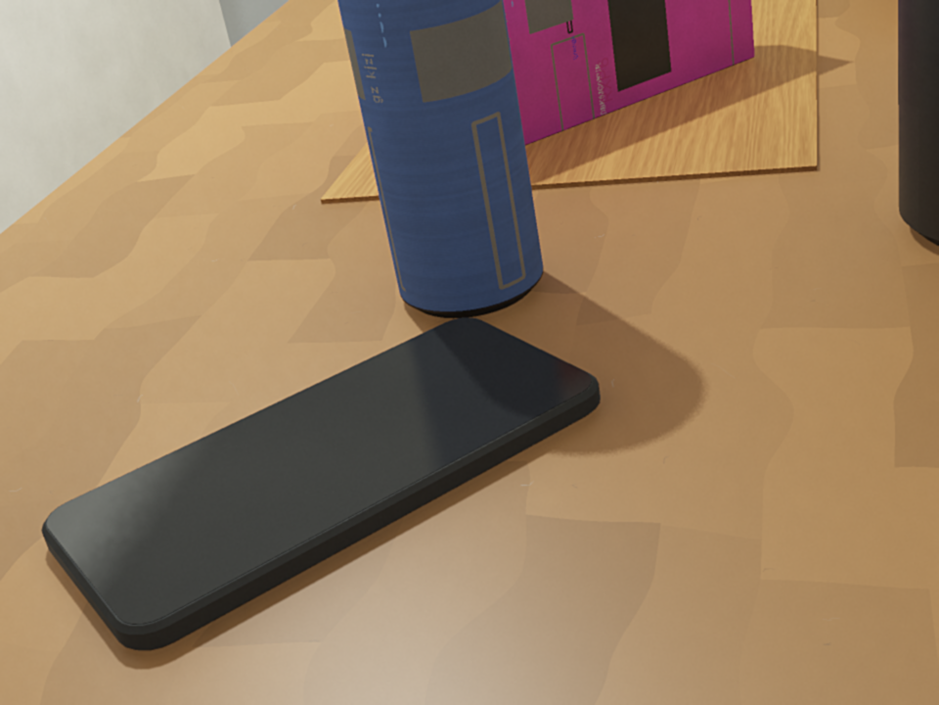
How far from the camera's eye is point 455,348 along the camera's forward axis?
0.409m

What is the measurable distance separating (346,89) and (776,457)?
0.444 metres

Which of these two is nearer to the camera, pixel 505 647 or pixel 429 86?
pixel 505 647

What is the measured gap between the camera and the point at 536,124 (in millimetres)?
582

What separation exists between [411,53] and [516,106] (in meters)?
0.046

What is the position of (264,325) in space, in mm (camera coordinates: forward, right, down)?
(467, -75, -10)

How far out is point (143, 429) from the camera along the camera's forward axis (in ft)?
1.357

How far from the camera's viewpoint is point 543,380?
1.254ft

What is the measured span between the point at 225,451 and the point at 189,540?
43 millimetres

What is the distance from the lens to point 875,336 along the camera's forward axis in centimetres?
38.9

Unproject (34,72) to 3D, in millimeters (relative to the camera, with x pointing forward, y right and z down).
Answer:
(1108, -379, -243)

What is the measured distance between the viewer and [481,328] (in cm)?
41.8

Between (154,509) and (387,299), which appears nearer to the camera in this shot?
(154,509)

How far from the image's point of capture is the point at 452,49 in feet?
1.304

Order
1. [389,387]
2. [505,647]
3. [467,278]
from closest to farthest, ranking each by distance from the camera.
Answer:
[505,647] < [389,387] < [467,278]

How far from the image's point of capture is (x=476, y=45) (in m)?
0.401

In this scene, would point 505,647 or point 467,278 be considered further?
point 467,278

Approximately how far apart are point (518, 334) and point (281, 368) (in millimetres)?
82

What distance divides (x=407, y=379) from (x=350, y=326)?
0.065m

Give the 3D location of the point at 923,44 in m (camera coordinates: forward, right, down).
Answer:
(0.399, 0.143, -0.097)

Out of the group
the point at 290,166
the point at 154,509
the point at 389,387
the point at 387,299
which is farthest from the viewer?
the point at 290,166

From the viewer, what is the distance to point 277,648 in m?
0.307

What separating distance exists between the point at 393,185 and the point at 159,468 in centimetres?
12.3
